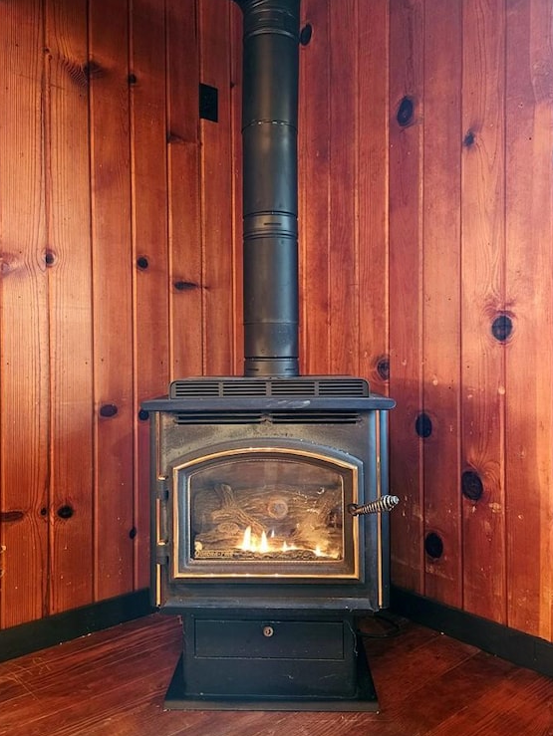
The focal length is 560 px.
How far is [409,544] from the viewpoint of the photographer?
1792mm

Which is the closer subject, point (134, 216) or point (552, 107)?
point (552, 107)

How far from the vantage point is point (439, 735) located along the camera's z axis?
125 cm

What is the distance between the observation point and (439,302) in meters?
1.68

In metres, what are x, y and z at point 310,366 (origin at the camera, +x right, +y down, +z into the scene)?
(0.13, -0.01, 2.06)

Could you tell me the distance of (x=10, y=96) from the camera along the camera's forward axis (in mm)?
1578

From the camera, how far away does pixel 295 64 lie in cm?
162

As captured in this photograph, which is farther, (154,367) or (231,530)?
(154,367)

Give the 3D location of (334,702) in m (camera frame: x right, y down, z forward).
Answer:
(0.14, 0.81, 1.35)

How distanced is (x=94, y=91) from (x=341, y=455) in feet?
4.49

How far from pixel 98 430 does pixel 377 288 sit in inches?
40.0

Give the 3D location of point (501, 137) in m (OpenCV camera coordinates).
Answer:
(0.62, -0.64, 1.53)

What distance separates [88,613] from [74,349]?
0.82 metres

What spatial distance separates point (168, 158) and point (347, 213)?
0.65 meters

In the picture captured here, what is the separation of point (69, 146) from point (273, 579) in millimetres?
1385

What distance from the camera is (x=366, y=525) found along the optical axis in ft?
4.34

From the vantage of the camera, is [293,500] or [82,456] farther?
[82,456]

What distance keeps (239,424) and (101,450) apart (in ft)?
2.12

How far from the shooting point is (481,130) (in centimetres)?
157

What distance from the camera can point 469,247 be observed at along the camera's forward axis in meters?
1.61

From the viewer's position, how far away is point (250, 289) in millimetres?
1609
